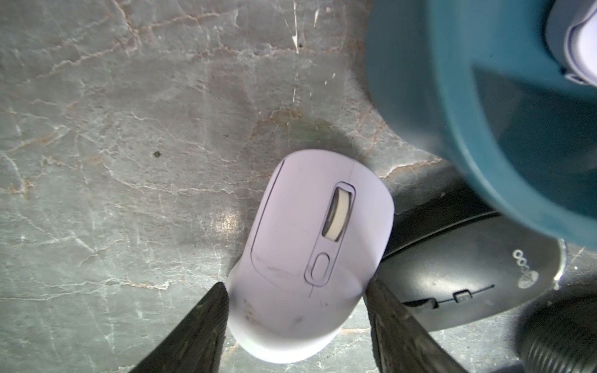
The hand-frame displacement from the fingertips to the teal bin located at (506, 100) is 10 cm right, 7 cm up and 4 cm forward.
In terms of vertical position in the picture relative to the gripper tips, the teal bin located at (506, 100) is further up.
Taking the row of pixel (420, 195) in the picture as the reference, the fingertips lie below it.
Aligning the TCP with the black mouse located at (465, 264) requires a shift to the right.
